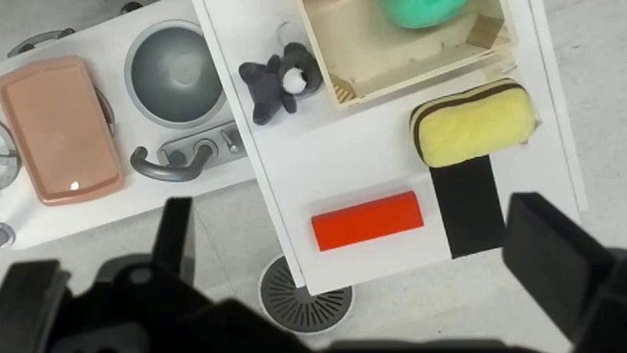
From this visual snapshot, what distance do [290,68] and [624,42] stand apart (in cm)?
104.8

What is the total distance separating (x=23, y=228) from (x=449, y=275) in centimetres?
101.8

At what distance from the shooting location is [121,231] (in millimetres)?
1452

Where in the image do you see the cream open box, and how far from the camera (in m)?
(375, 59), 0.475 m

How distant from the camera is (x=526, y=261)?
158mm

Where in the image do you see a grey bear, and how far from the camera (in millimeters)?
(281, 80), 450 millimeters

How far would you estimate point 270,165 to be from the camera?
19.93 inches

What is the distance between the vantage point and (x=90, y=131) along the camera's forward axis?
0.863 meters

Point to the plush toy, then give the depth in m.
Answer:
(476,125), 0.444 m

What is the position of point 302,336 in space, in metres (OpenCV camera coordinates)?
(-0.031, 0.418, 1.526)

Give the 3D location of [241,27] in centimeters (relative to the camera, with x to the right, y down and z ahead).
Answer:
(-6.0, -12.4, 46.9)

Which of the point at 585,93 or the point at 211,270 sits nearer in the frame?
the point at 585,93

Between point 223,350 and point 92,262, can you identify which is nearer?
point 223,350

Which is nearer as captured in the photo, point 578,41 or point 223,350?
point 223,350

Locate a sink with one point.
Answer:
(180, 73)

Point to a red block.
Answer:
(367,221)

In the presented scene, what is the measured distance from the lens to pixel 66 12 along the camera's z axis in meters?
1.245

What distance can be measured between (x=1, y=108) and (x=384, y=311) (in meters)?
1.062

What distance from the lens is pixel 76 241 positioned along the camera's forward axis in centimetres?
146.8

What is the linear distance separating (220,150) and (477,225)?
0.453m

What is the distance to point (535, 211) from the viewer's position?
154 mm

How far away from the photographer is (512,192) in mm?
512

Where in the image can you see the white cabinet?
(313, 165)
